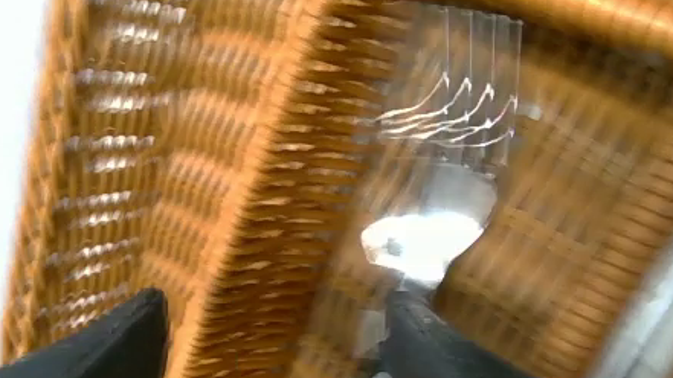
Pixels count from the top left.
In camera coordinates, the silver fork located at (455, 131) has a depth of 17 centimetres.
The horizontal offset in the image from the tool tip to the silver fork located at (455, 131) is 5 centimetres to the right.
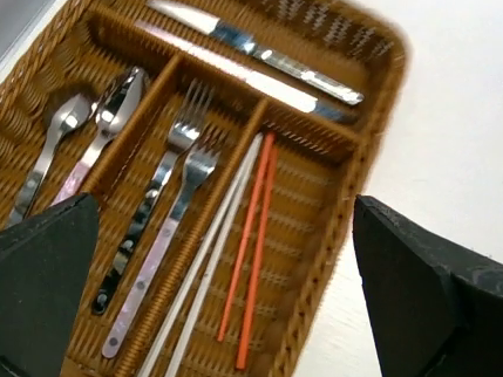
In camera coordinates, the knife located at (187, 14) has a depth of 46 centimetres.
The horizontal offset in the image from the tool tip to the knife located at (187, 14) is 5 centimetres to the left.
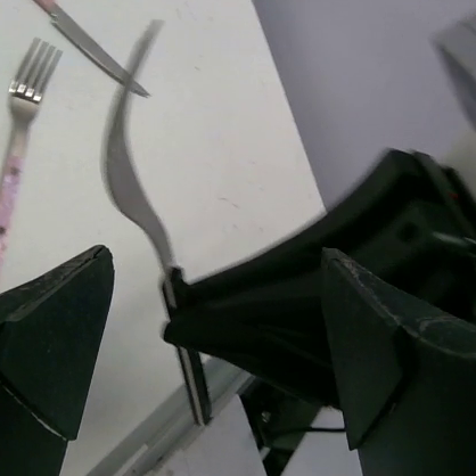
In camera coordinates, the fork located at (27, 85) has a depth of 36 centimetres.
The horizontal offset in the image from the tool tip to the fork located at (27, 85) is 16 centimetres to the left.
